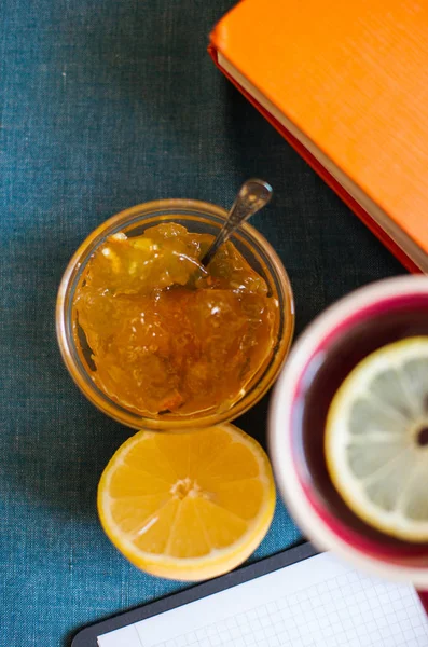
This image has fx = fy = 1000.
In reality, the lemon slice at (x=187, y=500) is 6.3 cm wide.
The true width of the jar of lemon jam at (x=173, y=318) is 8.1 cm.
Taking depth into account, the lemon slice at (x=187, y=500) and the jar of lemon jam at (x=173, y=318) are 6.8 cm apart.
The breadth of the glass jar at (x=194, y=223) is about 8.2 cm.
